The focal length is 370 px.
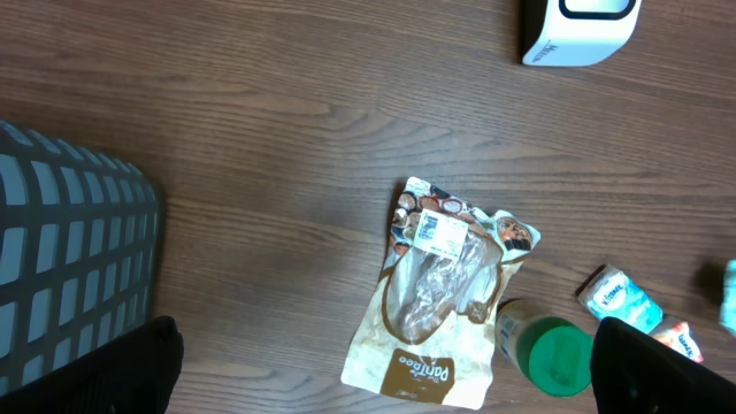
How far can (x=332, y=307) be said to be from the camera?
15.62 inches

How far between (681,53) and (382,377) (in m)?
0.486

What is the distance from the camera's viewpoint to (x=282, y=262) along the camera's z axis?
15.39 inches

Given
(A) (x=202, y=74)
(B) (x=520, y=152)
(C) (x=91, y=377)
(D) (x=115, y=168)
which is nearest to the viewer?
(C) (x=91, y=377)

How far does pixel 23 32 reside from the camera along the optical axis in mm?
364

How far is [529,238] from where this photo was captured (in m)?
0.376

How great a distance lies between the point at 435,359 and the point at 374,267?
11.2 centimetres

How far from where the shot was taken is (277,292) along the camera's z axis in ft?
1.285

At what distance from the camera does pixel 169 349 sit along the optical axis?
0.289ft

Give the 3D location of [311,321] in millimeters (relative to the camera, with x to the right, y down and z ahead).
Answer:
(-63, 120, 396)

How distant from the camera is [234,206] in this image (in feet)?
1.263

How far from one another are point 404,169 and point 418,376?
21.4cm

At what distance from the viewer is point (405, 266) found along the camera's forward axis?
14.84 inches

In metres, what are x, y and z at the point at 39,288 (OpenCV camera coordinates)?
(-0.172, 0.042, 0.193)

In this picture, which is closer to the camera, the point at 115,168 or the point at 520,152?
the point at 115,168

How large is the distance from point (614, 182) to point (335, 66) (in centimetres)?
33.2

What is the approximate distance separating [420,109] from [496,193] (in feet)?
0.400

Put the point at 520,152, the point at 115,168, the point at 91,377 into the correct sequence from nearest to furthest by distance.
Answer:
the point at 91,377 → the point at 115,168 → the point at 520,152

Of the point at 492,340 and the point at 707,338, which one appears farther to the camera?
the point at 707,338

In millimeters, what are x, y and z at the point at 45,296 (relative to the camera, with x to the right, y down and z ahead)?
(-174, 47, 198)

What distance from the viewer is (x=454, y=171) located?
1.312 feet

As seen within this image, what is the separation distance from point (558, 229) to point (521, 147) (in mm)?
99

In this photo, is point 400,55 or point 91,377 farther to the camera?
point 400,55
